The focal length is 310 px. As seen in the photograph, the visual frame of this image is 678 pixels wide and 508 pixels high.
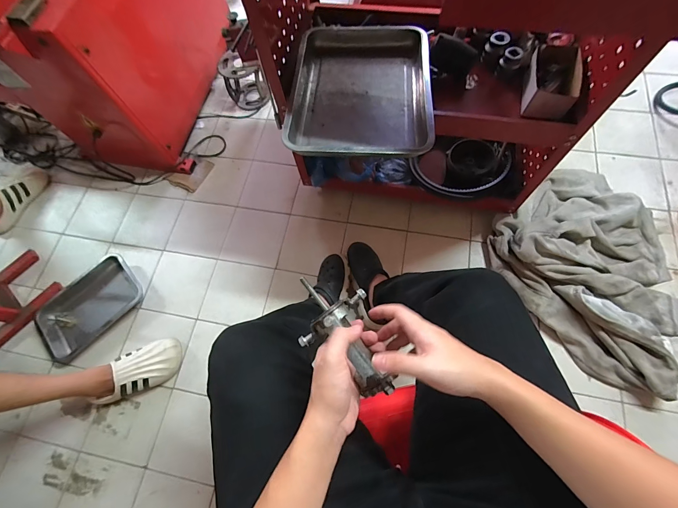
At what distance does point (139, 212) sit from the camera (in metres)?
1.09

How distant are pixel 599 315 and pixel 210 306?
106.9cm

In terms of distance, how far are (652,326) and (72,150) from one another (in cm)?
190.1

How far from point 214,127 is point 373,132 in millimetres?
801

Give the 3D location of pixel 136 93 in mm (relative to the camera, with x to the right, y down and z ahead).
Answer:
(-734, -583, 1133)

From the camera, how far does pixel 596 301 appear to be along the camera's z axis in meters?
0.81

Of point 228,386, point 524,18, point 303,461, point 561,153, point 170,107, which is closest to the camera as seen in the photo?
point 303,461

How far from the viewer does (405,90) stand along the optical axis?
27.09 inches

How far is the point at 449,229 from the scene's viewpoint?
98.7 centimetres

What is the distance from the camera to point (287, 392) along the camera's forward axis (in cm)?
39.0

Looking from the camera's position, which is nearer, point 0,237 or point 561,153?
point 561,153

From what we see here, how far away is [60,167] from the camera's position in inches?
45.01

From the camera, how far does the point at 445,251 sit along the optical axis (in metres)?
0.98

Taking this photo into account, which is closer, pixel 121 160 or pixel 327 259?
pixel 327 259

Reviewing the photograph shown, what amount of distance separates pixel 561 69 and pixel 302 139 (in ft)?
1.88

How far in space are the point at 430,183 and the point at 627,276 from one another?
0.59 metres

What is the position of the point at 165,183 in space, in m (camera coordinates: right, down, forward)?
(-0.619, -0.251, 1.114)

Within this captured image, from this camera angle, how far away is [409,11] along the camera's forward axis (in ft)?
2.53

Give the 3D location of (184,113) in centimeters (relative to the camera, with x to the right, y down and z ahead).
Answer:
(-58.3, -53.0, 117.7)

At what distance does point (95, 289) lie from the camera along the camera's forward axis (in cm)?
100.0

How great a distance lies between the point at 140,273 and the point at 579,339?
1.28 metres

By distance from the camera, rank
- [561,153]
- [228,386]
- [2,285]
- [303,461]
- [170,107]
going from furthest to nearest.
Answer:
1. [170,107]
2. [2,285]
3. [561,153]
4. [228,386]
5. [303,461]

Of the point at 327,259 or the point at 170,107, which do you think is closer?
the point at 327,259
